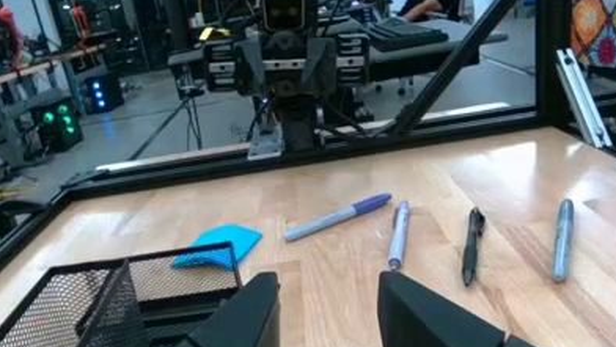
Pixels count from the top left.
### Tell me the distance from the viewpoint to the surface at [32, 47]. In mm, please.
4791

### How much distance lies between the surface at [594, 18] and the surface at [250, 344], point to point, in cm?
434.7

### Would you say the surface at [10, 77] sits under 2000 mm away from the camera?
No

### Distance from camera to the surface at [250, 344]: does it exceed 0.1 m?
No

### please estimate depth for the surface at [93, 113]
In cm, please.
532.7

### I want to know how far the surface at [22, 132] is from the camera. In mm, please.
4396

